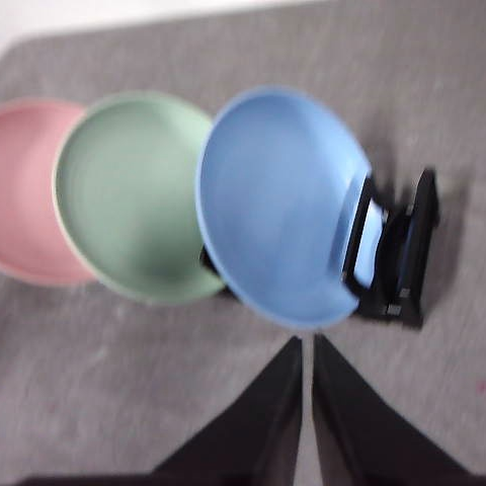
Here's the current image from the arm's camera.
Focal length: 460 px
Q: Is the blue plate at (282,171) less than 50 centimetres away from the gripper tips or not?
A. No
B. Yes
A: B
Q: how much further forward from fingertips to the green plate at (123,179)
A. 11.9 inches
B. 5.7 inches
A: A
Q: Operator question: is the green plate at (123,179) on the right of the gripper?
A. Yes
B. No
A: B
